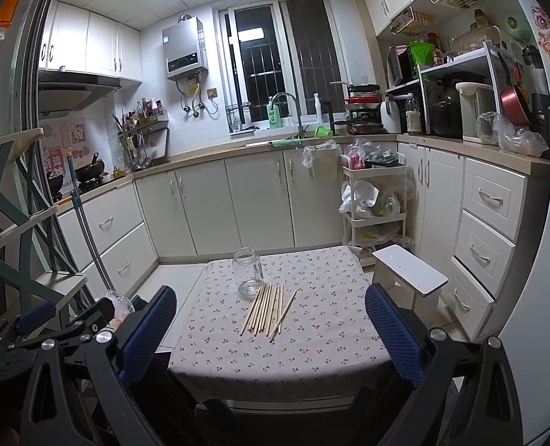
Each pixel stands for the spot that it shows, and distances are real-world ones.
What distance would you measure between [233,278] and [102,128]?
2089 mm

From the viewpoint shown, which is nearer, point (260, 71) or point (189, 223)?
point (189, 223)

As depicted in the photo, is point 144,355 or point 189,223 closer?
point 144,355

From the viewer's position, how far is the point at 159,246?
1.711 metres

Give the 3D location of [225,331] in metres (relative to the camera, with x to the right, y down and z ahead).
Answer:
(-0.122, 0.270, 0.524)

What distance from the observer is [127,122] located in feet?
5.567

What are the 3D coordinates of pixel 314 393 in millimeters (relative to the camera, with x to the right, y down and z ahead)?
(86, 360, 387)

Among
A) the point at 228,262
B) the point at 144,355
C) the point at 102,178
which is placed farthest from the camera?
the point at 102,178

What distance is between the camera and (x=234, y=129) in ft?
6.195

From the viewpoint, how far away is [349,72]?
160.2cm

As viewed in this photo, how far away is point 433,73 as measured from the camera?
0.907 m

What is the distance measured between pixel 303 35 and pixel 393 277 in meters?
2.089

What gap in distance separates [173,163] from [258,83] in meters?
1.061

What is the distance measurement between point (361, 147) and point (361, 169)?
142 mm

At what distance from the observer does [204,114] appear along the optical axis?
1.806m

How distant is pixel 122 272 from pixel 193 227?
617mm

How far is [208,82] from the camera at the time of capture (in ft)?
5.556

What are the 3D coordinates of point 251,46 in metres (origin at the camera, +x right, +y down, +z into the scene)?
(-0.212, -1.625, 1.667)

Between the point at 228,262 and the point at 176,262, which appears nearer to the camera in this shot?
the point at 228,262

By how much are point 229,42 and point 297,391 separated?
243.1 cm

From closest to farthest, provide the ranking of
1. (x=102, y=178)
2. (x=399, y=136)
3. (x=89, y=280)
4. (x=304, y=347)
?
(x=304, y=347)
(x=89, y=280)
(x=399, y=136)
(x=102, y=178)

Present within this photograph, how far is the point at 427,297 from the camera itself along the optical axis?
778 mm

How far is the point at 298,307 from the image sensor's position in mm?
580
